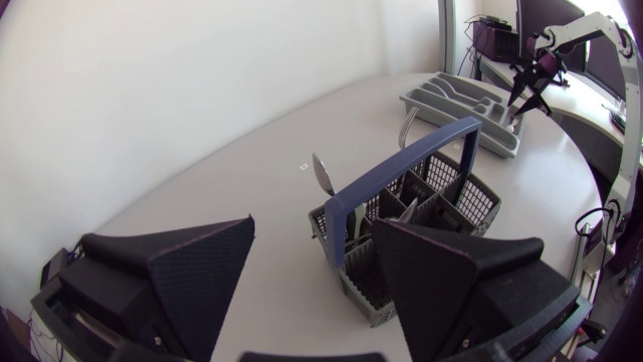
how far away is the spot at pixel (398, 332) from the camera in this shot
23.3 cm, roughly.

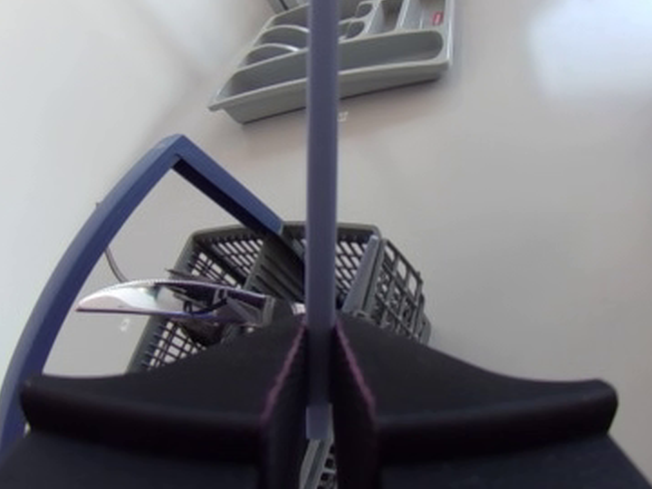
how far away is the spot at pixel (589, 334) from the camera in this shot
22.9 cm, roughly.

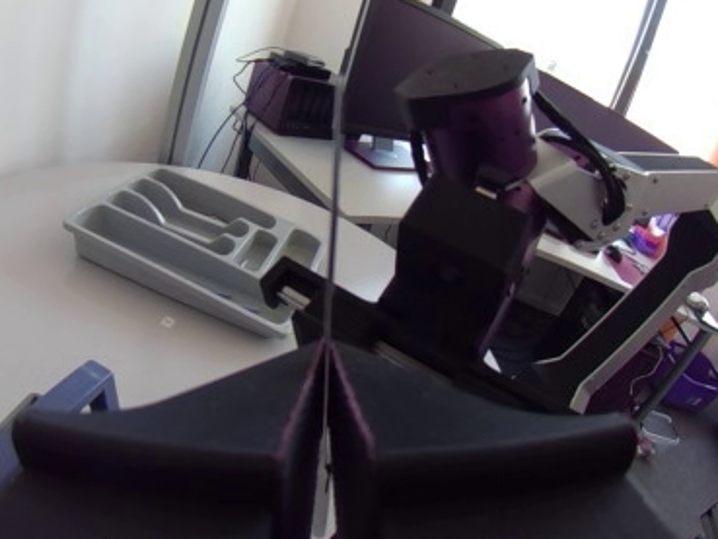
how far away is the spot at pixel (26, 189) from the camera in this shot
62.9 cm, roughly.

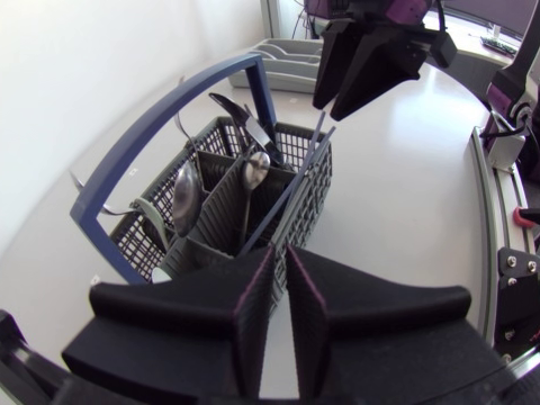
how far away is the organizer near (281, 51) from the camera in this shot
68.2 cm, roughly.

